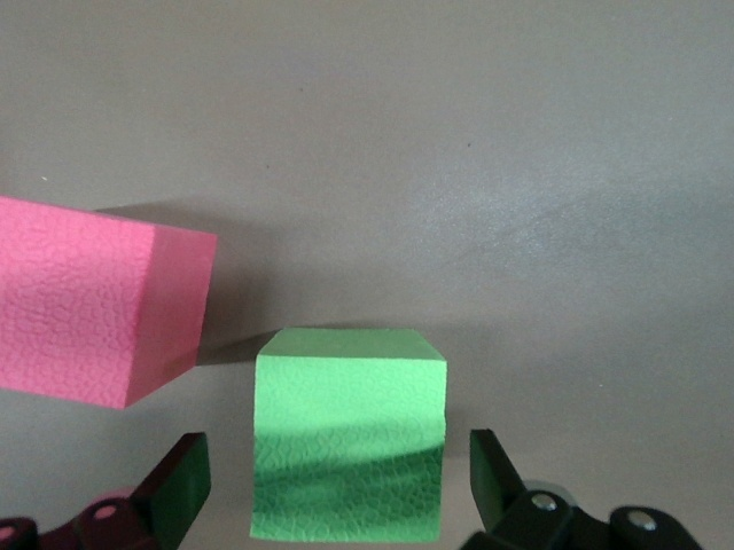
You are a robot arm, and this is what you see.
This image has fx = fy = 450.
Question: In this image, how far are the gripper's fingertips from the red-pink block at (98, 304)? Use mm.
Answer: 94 mm

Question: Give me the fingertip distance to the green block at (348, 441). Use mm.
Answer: 25 mm

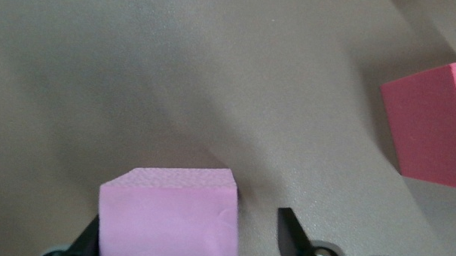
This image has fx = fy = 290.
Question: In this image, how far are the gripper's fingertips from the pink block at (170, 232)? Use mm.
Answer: 45 mm

